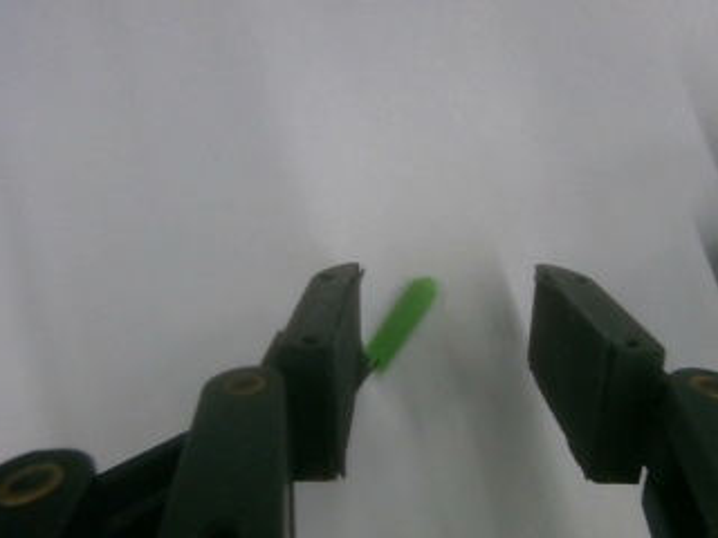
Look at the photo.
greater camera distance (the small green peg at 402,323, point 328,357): the small green peg at 402,323
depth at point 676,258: 115 millimeters
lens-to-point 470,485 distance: 114 millimeters
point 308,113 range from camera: 128 millimeters
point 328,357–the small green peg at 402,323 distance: 48 millimeters
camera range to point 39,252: 130 millimeters
